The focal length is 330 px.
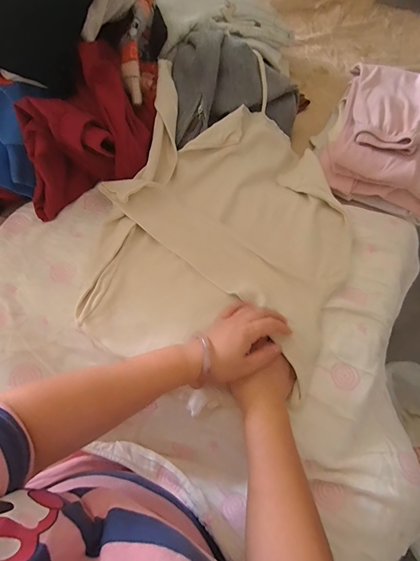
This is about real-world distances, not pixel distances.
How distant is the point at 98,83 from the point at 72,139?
99 mm

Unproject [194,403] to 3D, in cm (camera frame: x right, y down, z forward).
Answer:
(-2.0, 16.2, 43.3)

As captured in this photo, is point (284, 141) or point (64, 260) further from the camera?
point (284, 141)

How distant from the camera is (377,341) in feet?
1.564

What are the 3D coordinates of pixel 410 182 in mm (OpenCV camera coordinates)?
(342, -167, 557)

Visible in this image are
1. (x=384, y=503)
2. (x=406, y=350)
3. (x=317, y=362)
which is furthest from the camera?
(x=406, y=350)

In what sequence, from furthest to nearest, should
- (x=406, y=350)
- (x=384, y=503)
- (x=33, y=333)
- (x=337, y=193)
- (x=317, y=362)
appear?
1. (x=406, y=350)
2. (x=337, y=193)
3. (x=33, y=333)
4. (x=317, y=362)
5. (x=384, y=503)

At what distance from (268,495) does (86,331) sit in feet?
1.020

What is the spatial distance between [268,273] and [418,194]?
0.302 m

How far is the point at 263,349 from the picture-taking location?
417 mm

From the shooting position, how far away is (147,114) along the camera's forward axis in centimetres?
59.1

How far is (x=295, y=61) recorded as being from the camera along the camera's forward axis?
0.851m

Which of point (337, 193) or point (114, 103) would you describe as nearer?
point (114, 103)

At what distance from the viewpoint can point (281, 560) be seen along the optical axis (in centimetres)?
28.8

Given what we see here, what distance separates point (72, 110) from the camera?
49.8 cm

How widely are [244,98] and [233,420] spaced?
0.557 m

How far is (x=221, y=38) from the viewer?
1.970 feet

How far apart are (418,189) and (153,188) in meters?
0.454

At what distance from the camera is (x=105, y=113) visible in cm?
52.6

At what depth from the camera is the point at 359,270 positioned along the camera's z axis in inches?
20.72

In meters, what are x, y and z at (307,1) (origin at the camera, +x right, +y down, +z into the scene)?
(0.293, -0.841, 0.987)

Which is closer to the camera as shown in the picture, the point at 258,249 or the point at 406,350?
the point at 258,249

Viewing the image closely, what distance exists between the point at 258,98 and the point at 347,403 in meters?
0.548
